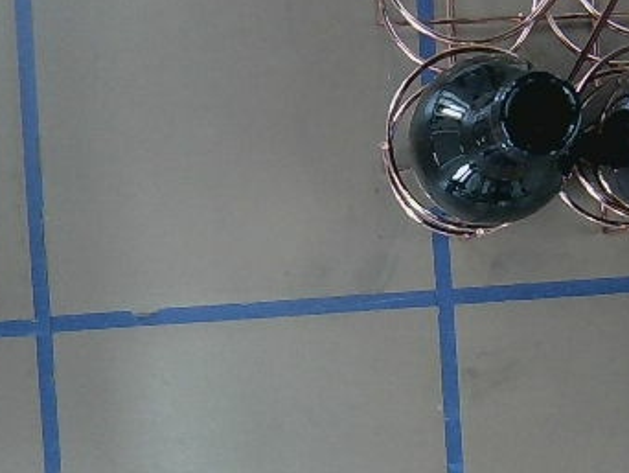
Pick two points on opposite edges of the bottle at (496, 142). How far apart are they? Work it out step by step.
True span ≈ 6.9 cm
Edge pixels: (416, 103), (563, 176)
Span in pixels = √((563 - 416)² + (176 - 103)²) = 164 px
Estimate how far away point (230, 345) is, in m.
0.52
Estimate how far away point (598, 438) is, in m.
0.52
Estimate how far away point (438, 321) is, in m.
0.52
